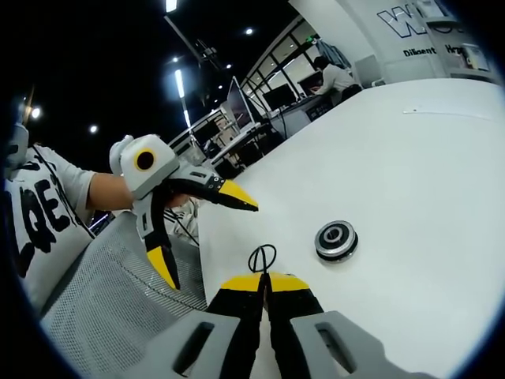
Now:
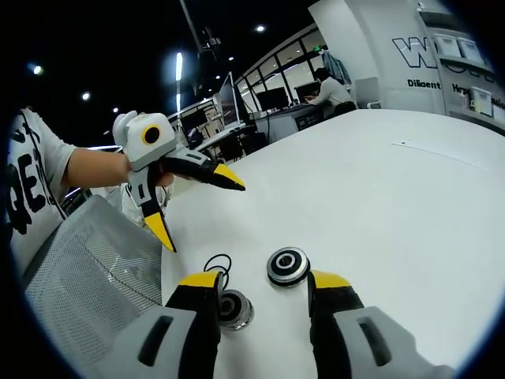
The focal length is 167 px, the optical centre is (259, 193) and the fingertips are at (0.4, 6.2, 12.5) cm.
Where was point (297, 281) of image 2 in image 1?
[347, 252]
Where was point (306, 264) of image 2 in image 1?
[354, 235]
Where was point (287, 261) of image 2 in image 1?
[335, 234]
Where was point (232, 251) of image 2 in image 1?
[274, 240]
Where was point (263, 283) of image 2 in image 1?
[313, 262]
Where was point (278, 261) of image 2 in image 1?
[326, 236]
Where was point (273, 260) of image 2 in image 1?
[320, 236]
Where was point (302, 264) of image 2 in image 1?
[350, 235]
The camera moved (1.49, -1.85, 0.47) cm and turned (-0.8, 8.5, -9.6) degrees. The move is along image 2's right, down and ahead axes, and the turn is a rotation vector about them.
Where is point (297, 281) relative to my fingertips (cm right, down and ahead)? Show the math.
Same point in image 1: (347, 252)
Lens distortion: large, but it has little effect on this depth
Corrected for the turn = (347, 252) rotated by (0.8, -8.5, 9.6) degrees = (307, 257)
Shift in y = 257 − 281 = -24 px
Pixels from centre = 257 − 193 = 64 px
Depth = (focal length × move down − pixels from centre × move ahead) ÷ shift = (167 × (-1.85) − 64 × 0.47) ÷ (-24) = (-308.95 − 30.08) ÷ (-24) = -339.03 ÷ (-24) = 14.1 cm
Right of the camera ≈ 3.6 cm
Down from the camera ≈ 8.4 cm
From the fingertips = (right, down, depth) − fingertips = (3.6, 8.4, 14.1) − (0.4, 6.2, 12.5) = (3.2, 2.2, 1.6) cm
Between the fingers? no
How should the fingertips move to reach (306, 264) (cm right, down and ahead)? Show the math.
Same point in image 1: (354, 235)
Lens distortion: large, but it has little effect on this depth
Corrected for the turn = (354, 235) rotated by (0.8, -8.5, 9.6) degrees = (316, 242)
Shift in y = 242 − 264 = -22 px
Pixels from centre = 242 − 193 = 49 px
Depth = (focal length × move down − pixels from centre × move ahead) ÷ shift = (167 × (-1.85) − 49 × 0.47) ÷ (-22) = (-308.95 − 23.03) ÷ (-22) = -331.98 ÷ (-22) = 15.1 cm
Right of the camera ≈ 4.6 cm
Down from the camera ≈ 7.1 cm
From the fingertips = (right, down, depth) − fingertips = (4.6, 7.1, 15.1) − (0.4, 6.2, 12.5) = (4.2, 0.9, 2.6) cm
Between the fingers? no
